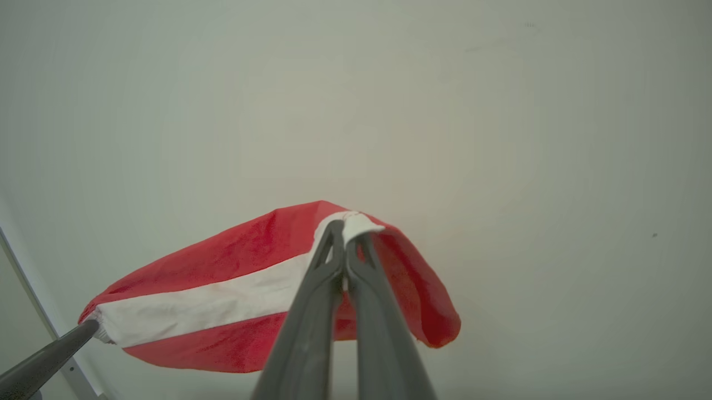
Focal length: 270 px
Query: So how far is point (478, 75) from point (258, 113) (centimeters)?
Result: Roughly 32.9 centimeters.
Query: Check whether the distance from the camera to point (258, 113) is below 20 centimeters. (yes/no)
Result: No.
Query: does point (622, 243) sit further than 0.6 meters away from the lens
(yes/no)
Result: No.
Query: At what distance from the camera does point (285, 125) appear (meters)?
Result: I'd estimate 0.436 meters.
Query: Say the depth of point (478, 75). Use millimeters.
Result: Roughly 341 millimeters.
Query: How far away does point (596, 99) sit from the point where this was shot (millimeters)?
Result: 309 millimeters from the camera.
